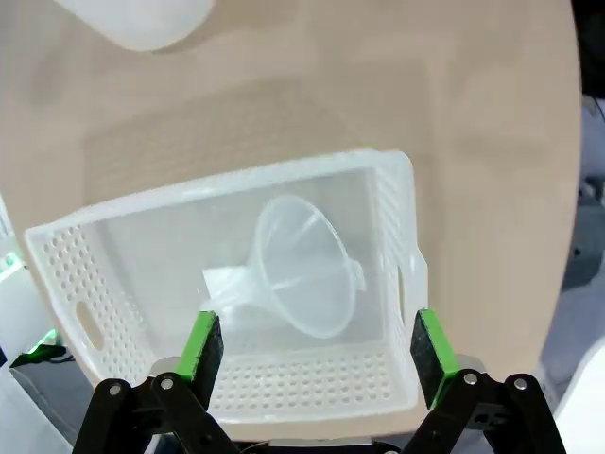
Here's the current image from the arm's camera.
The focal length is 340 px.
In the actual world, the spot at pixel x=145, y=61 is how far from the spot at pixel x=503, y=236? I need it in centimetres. 34.1
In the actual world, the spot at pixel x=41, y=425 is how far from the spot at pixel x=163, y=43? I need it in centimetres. 292.7
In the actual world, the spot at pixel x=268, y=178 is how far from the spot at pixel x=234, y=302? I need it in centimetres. 16.2
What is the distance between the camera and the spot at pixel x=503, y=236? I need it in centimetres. 27.5
